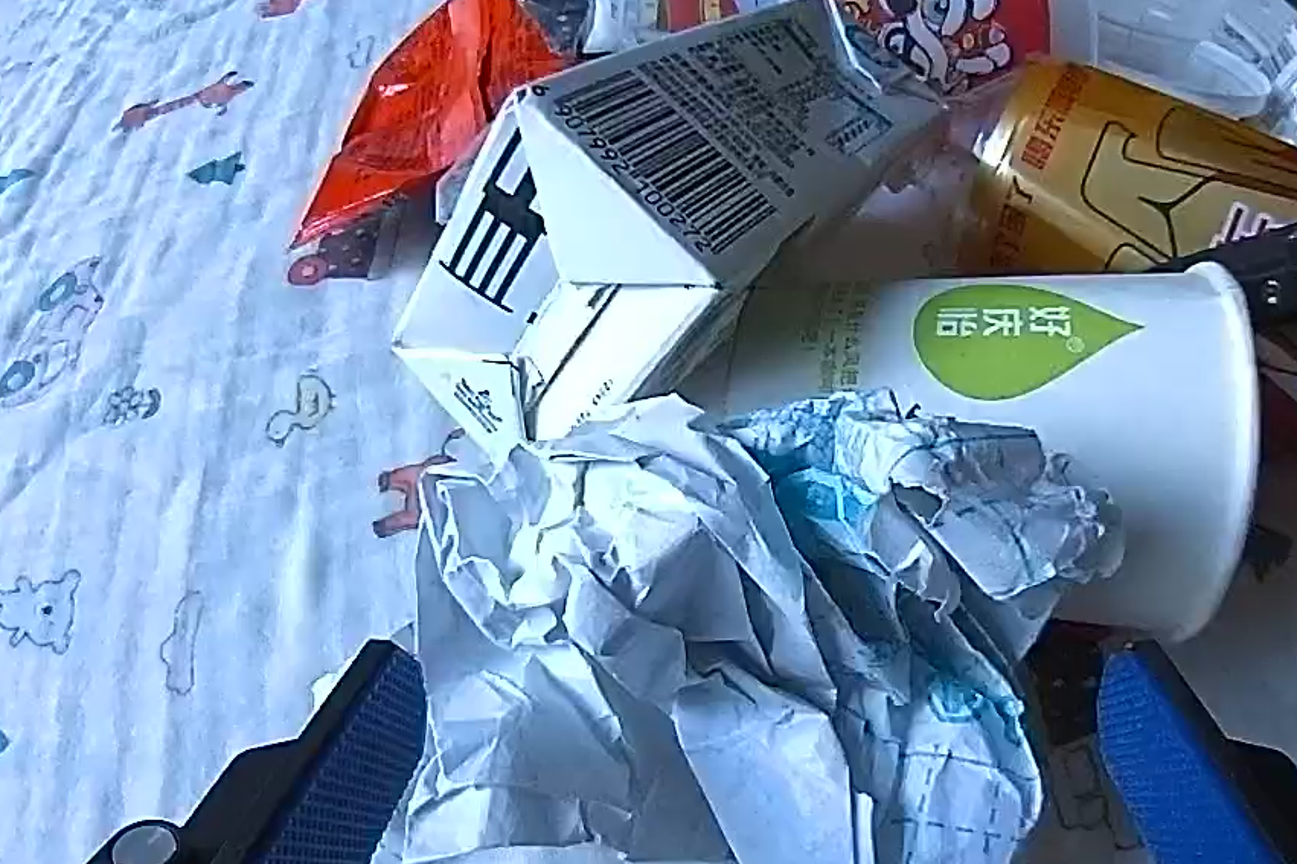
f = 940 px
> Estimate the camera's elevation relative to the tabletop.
approximately 6.3 in
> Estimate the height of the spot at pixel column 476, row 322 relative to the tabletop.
approximately 2.2 in
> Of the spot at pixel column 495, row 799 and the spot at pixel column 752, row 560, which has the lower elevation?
the spot at pixel column 495, row 799
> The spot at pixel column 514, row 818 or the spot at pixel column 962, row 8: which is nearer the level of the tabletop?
the spot at pixel column 514, row 818
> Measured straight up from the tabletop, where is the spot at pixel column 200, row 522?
approximately 0.0 in
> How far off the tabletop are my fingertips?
approximately 1.5 in
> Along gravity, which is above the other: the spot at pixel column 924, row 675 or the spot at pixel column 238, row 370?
the spot at pixel column 924, row 675
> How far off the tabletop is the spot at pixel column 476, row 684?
approximately 1.3 in
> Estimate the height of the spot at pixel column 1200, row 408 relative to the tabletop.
approximately 2.6 in
